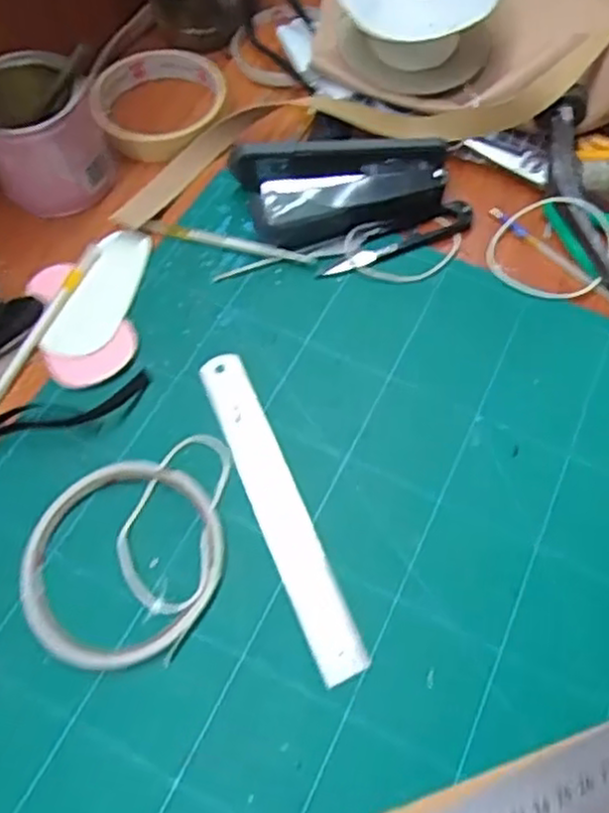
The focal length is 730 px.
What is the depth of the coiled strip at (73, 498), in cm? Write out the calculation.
Opposite edges: (124, 461), (124, 671)
Actual size ≈ 9.6 cm
Size in pixels = 671 - 461 = 210 px
Depth = focal length · actual size / size in pixels = 730 · 9.6 / 210 = 33.4 cm
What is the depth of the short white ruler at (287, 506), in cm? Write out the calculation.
Opposite edges: (214, 357), (350, 679)
Actual size ≈ 16.8 cm
Size in pixels = √((350 - 214)² + (679 - 357)²) = 350 px
Depth = focal length · actual size / size in pixels = 730 · 16.8 / 350 = 35.0 cm
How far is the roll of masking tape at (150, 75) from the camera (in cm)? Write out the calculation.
Opposite edges: (88, 98), (226, 98)
Actual size ≈ 9.1 cm
Size in pixels = 226 - 88 = 138 px
Depth = focal length · actual size / size in pixels = 730 · 9.1 / 138 = 48.1 cm
